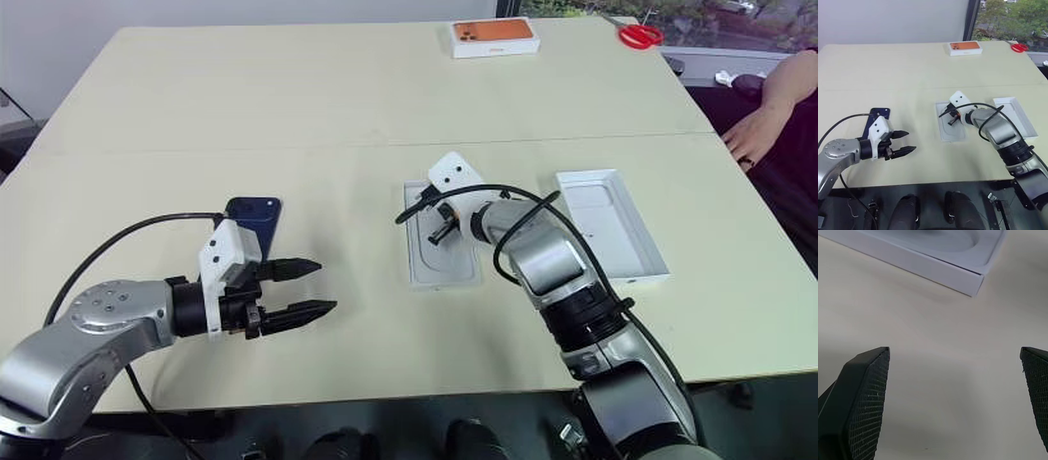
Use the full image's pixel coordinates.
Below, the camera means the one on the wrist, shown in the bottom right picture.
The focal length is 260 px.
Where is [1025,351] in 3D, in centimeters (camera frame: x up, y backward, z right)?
(-0.2, -10.0, 3.6)

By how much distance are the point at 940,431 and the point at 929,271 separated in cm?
12.5

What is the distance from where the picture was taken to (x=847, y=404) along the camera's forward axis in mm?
64

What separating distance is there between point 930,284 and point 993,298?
5.0 cm

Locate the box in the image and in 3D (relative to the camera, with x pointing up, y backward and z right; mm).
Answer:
[919,237], at (95, -223, -12)

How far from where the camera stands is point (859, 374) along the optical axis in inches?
2.86

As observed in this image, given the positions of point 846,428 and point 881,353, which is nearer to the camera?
point 846,428

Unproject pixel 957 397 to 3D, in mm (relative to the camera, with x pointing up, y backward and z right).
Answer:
(-28, -138, 13)

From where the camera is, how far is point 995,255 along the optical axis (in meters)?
0.218

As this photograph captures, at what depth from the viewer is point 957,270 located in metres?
0.190

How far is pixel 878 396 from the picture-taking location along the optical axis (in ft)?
0.273

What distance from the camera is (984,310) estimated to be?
190 millimetres

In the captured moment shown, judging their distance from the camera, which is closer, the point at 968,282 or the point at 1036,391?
the point at 1036,391

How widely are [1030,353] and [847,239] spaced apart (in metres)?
0.173

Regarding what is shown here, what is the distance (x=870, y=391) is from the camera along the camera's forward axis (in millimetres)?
75

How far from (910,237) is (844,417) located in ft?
0.640

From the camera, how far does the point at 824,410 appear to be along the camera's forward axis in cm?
6.4

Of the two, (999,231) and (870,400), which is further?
(999,231)
